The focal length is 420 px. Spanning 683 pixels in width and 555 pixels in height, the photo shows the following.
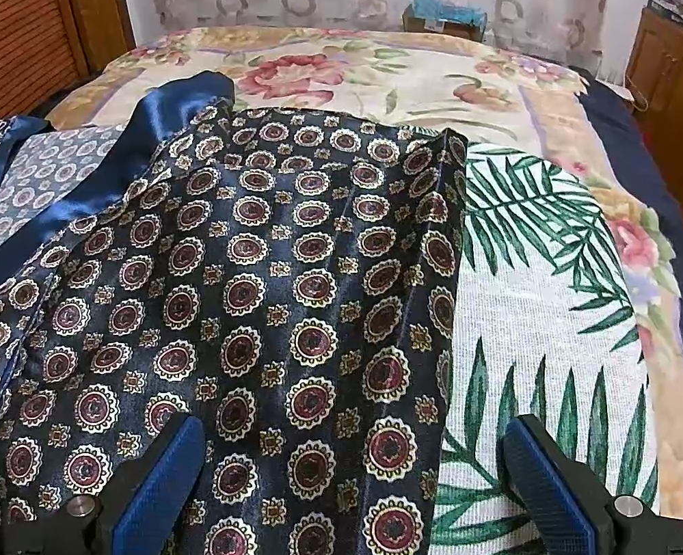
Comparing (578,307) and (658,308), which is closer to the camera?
(578,307)

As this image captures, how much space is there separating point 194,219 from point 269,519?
0.11m

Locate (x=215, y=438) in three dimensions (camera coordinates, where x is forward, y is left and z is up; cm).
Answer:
(11.2, 3.6, -4.4)

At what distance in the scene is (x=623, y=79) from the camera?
4.930 feet

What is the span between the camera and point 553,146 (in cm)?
70.8

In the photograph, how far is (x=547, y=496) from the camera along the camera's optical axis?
76 mm

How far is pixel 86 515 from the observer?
0.06m

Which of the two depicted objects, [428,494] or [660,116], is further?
[660,116]

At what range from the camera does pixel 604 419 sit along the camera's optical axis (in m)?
0.11

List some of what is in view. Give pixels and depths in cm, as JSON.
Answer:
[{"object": "palm-leaf cloth", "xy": [550, 359], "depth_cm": 12.6}]

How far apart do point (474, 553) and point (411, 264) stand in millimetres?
86

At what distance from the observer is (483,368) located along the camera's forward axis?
126 mm

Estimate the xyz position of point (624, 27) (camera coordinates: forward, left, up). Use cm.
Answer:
(134.0, -120.2, 111.7)

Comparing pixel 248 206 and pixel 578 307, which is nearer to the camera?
pixel 578 307

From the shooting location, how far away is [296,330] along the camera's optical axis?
0.433ft

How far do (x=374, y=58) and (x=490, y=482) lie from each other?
1056 millimetres

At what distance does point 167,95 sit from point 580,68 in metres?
1.92

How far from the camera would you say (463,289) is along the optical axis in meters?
0.15
